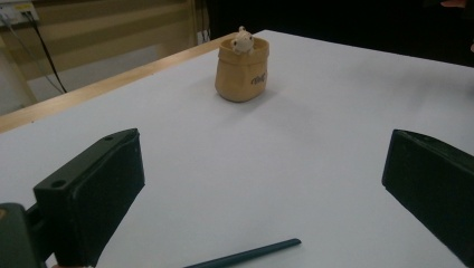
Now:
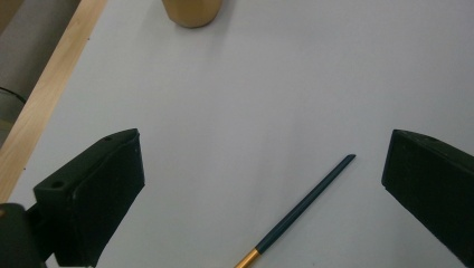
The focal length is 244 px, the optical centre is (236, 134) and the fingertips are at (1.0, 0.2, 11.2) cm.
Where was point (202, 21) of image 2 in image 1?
[237, 98]
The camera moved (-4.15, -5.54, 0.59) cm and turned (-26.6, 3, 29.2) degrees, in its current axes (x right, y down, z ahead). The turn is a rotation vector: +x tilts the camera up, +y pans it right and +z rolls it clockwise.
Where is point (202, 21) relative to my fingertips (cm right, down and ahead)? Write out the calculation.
Match in image 1: (237, 98)
Lens distortion: small
With the camera's turn undone = (237, 98) rotated by (26.6, -3, -29.2) degrees = (170, -22)
Parallax in y = -22 - 21 = -43 px
Pixels from centre = -22 - 134 = -156 px
Depth = (focal length * move down - pixels from centre * move ahead) / parallax = (244 * (-5.54) - (-156) * 0.59) / (-43) = (-1351.76 - (-92.04)) / (-43) = -1259.72 / (-43) = 29.3 cm
Right of the camera = (x - centre x) * depth / focal length = (202 - 236) * 29.3 / 244 = -4.1 cm
Down from the camera = (y - centre y) * depth / focal length = (21 - 134) * 29.3 / 244 = -13.6 cm
Offset = (right, down, depth) - fingertips = (-4.1, -13.6, 29.3) - (1.0, 0.2, 11.2) = (-5.1, -13.8, 18.1) cm
Would closing now pinch that exact spot? no
